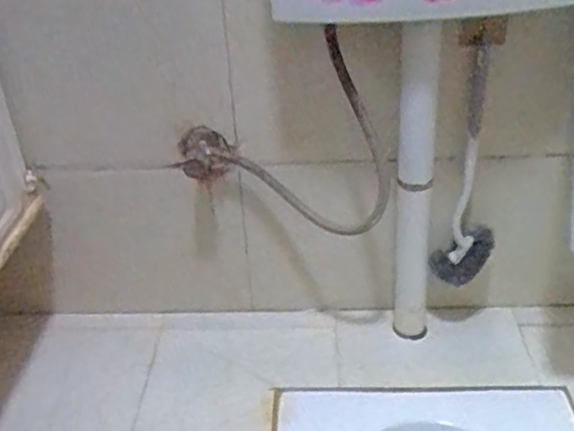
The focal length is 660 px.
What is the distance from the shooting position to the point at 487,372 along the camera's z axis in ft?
3.378

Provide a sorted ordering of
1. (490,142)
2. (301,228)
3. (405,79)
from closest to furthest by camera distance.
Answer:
(405,79) → (490,142) → (301,228)

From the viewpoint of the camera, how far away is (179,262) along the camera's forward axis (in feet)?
3.754

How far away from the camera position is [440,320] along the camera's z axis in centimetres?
111.8

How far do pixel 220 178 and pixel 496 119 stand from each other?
41.6 centimetres

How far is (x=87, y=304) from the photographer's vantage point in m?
1.171

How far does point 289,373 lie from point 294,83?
0.445m

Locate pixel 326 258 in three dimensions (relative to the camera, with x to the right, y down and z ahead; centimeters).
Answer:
(6.6, 7.1, 109.8)

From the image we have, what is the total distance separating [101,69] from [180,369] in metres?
0.495

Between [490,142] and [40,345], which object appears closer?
[490,142]

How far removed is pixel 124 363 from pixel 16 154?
376 millimetres

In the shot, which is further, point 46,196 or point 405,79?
point 46,196

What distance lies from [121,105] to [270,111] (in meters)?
0.329

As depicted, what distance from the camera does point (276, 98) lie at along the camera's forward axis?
921 mm

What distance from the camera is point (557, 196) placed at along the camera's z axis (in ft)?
3.357

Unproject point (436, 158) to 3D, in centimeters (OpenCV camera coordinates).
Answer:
(21.5, -8.1, 95.3)

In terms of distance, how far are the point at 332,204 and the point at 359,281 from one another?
6.11 inches

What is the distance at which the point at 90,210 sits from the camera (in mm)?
1060

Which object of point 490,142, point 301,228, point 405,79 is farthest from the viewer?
point 301,228

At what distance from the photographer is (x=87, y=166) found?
1.003 metres

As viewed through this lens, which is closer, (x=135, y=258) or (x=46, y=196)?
(x=46, y=196)

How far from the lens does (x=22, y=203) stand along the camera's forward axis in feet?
3.102

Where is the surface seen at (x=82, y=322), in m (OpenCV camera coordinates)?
(-0.363, 0.190, 1.164)
